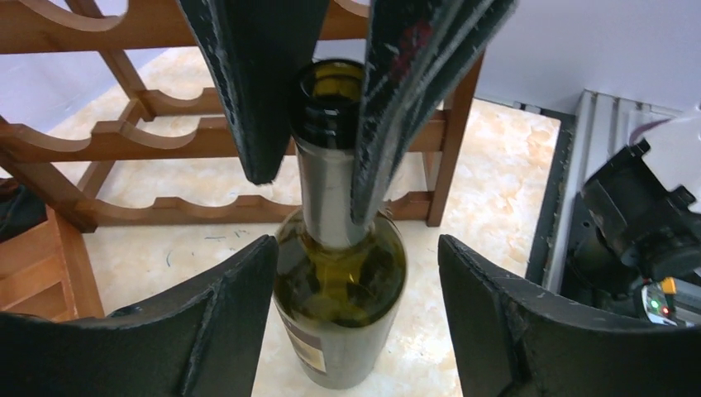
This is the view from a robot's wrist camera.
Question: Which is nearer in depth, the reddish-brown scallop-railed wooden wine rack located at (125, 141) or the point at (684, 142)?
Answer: The point at (684, 142).

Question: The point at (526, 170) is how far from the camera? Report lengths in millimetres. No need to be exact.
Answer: 459 millimeters.

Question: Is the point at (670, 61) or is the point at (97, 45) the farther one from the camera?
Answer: The point at (670, 61).

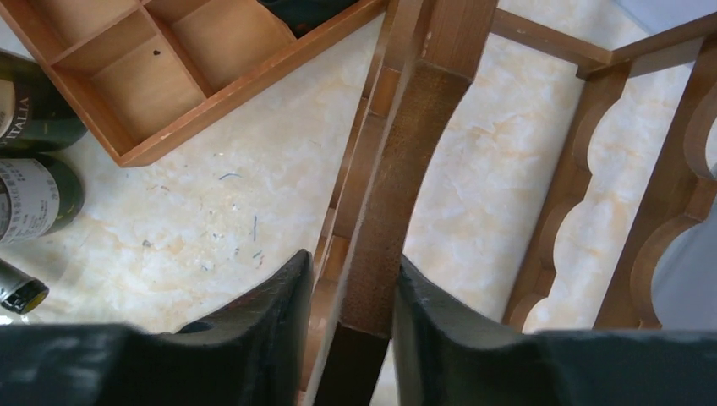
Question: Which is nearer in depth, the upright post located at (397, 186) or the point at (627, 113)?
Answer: The upright post located at (397, 186).

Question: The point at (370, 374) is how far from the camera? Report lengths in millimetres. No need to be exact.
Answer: 101 millimeters.

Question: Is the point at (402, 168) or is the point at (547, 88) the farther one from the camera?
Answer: The point at (547, 88).

